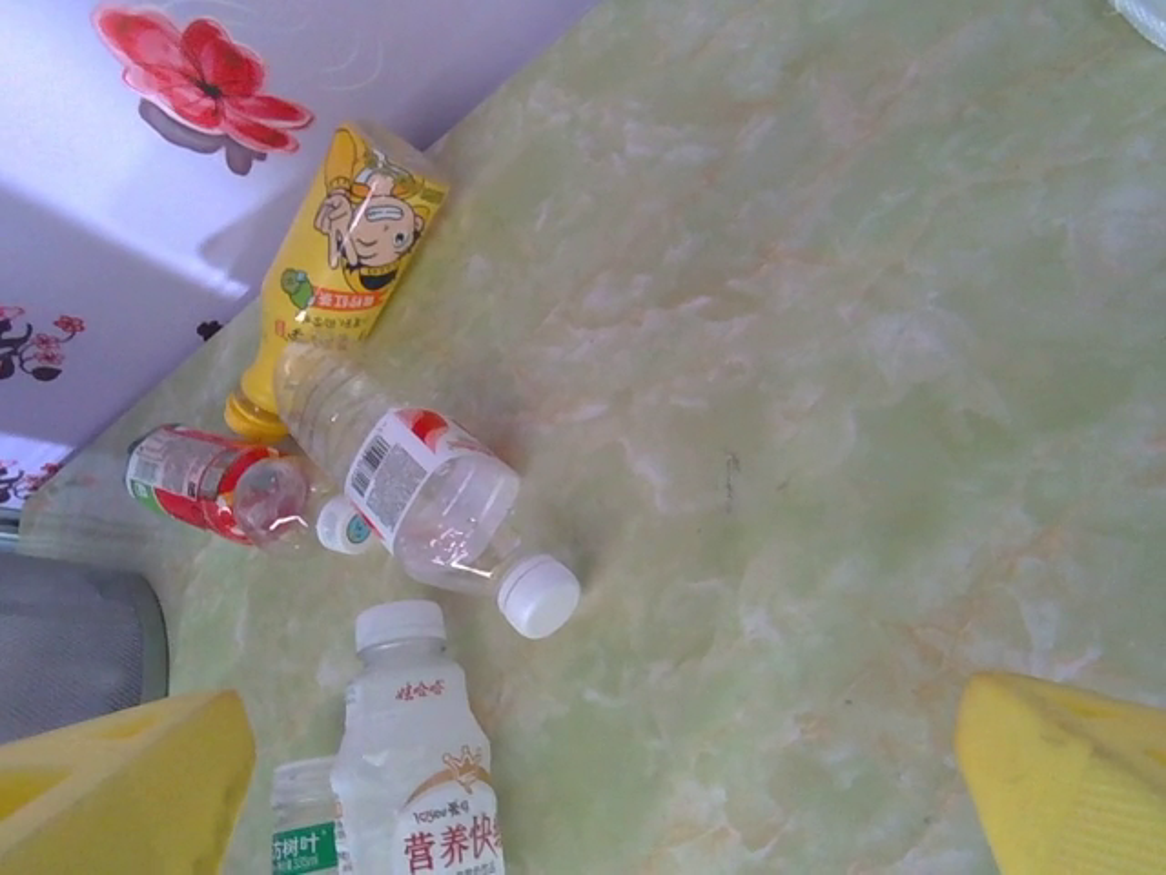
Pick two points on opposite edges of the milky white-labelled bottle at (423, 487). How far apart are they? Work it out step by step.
True span ≈ 6.1 cm
Edge pixels: (381, 538), (467, 434)
Span in the image = √((467 − 381)² + (538 − 434)²) = 135 px
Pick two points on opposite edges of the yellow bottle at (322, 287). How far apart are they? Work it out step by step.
True span ≈ 6.4 cm
Edge pixels: (274, 263), (378, 316)
Span in the image = √((378 − 274)² + (316 − 263)²) = 117 px
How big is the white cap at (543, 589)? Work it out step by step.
True span ≈ 3.0 cm
Edge pixels: (511, 622), (565, 568)
Span in the image = √((565 − 511)² + (622 − 568)²) = 76 px
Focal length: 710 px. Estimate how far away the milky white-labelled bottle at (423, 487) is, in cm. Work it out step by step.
Depth = focal length × true span / span in the image = 710 × 6.1 / 135 = 32.1 cm
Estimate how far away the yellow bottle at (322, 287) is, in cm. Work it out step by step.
Depth = focal length × true span / span in the image = 710 × 6.4 / 117 = 38.8 cm
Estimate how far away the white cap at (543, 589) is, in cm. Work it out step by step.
Depth = focal length × true span / span in the image = 710 × 3.0 / 76 = 28.0 cm
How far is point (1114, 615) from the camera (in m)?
0.21
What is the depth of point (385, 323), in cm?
45.2
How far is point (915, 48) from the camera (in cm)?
29.1
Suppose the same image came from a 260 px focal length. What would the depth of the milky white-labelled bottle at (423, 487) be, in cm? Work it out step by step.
Depth = focal length × true span / span in the image = 260 × 6.1 / 135 = 11.7 cm
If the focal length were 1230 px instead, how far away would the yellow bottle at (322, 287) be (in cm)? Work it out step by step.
Depth = focal length × true span / span in the image = 1230 × 6.4 / 117 = 67.3 cm
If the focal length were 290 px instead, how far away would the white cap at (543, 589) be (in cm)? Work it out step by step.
Depth = focal length × true span / span in the image = 290 × 3.0 / 76 = 11.4 cm
